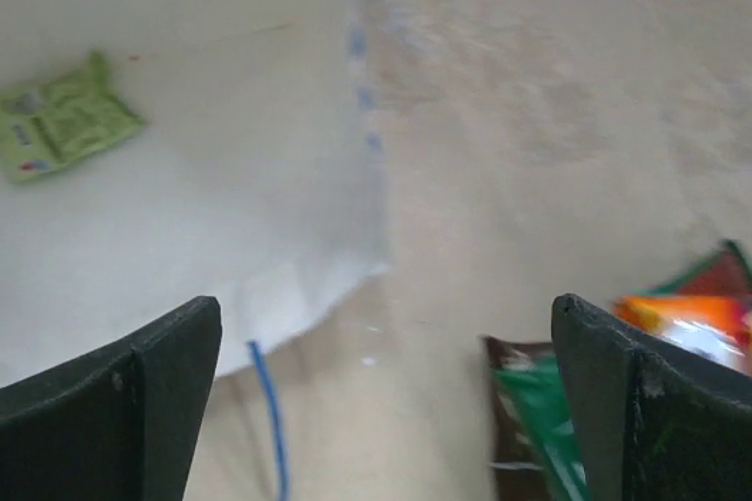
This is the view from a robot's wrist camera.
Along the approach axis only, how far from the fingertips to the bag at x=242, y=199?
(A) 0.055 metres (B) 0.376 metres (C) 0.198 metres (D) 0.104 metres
C
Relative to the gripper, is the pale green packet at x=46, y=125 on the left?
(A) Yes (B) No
A
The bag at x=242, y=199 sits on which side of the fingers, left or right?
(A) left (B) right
A
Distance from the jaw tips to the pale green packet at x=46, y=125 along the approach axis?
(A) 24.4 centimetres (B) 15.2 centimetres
A
